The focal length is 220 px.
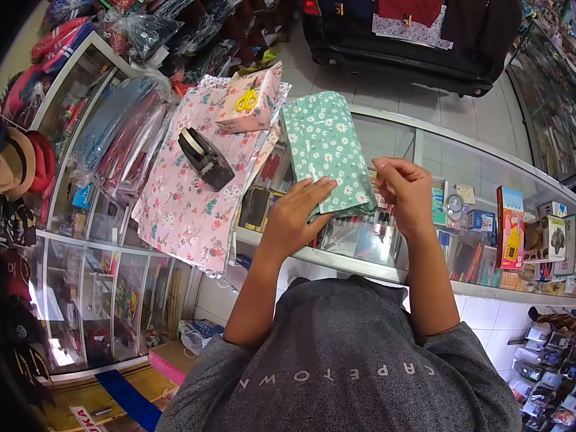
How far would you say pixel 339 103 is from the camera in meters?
0.405

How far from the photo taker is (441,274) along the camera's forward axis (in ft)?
0.914

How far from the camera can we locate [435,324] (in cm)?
29.2

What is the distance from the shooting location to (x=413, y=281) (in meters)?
0.314

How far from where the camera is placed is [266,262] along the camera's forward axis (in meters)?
0.374

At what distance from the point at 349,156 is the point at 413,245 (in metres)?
0.191

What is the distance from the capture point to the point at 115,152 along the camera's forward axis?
458mm

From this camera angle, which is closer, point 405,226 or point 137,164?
point 405,226

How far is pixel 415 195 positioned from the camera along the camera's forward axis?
0.271 m

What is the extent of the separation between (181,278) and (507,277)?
1889mm

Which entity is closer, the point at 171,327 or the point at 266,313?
the point at 266,313

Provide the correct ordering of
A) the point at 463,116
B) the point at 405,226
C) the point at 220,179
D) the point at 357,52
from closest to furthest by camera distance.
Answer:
the point at 405,226 < the point at 220,179 < the point at 357,52 < the point at 463,116

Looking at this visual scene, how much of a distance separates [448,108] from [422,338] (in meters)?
2.011

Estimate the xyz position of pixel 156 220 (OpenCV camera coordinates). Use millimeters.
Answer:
(-352, 14, 515)

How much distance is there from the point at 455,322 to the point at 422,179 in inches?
11.00

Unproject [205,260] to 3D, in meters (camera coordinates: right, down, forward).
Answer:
(-0.191, 0.101, 0.479)

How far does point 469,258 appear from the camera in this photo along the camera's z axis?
493mm

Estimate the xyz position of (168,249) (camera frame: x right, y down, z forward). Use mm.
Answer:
(-301, 84, 493)

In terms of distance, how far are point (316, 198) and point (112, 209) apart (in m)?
1.162

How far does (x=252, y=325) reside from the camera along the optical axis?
0.377 m

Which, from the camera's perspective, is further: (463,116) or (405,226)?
(463,116)

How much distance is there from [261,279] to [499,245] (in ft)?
1.664

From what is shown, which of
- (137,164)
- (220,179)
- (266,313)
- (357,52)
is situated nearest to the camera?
(266,313)
